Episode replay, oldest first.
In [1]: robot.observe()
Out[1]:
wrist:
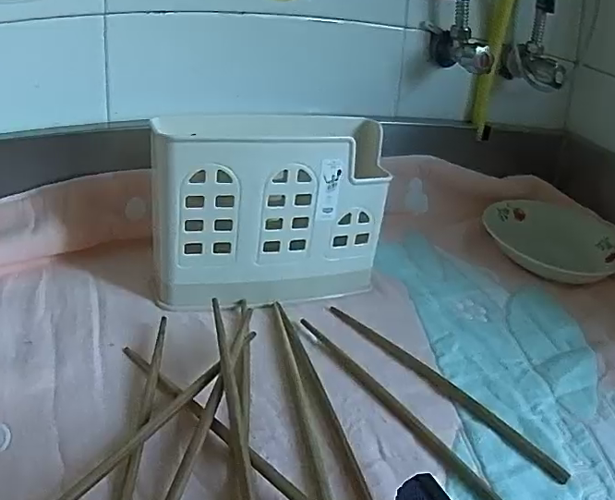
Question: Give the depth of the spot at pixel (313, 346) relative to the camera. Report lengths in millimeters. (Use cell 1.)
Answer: 427 mm.

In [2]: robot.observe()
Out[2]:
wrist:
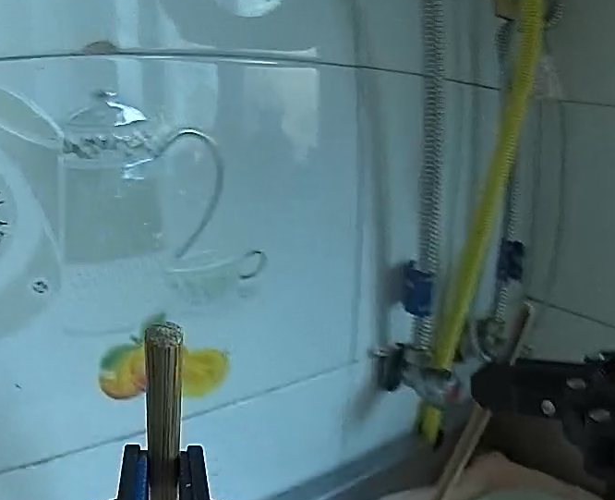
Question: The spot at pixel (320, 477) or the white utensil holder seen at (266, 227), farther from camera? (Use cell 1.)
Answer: The white utensil holder seen at (266, 227).

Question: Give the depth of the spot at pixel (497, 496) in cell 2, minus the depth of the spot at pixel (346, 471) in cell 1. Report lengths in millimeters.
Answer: 282 mm.

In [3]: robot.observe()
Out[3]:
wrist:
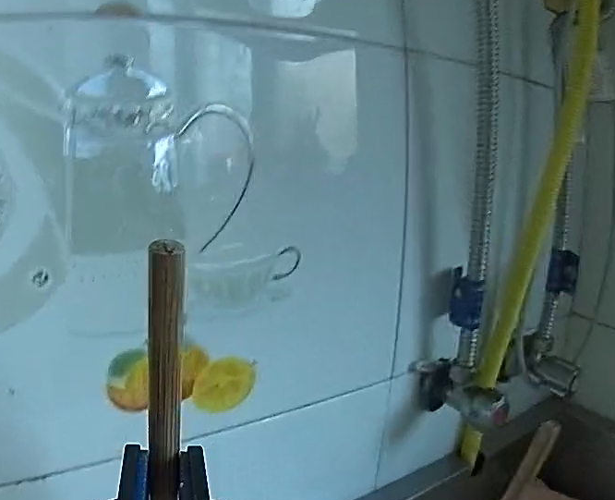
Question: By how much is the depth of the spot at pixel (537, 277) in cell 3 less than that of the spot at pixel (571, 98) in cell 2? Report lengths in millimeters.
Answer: 104 mm.

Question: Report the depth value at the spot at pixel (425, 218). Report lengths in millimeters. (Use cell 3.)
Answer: 437 mm.

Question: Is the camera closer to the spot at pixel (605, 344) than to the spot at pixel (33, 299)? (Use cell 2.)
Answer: No.

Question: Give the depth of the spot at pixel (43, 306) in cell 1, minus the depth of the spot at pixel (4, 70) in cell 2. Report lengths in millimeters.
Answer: 151 mm.

